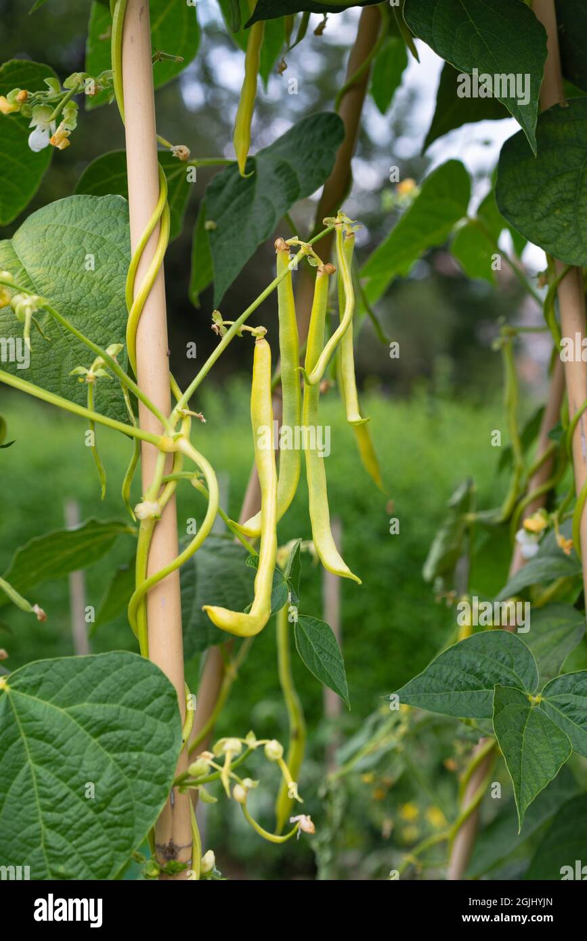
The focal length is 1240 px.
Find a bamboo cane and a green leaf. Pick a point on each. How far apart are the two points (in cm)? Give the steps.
Bamboo cane: pixel (518, 559), depth ≈ 74.9 cm
Green leaf: pixel (266, 192), depth ≈ 65.1 cm
Gap across the image ≈ 24.9 cm
Depth gap = 74.9 − 65.1 = 9.8 cm
Distance = √(gap across the image² + depth gap²) = √(24.9² + 9.8²) = 26.8 cm
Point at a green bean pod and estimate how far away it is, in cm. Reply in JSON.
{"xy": [313, 455], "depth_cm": 51.5}
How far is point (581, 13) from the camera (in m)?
0.60
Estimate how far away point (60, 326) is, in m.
0.52
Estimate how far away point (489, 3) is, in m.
0.55
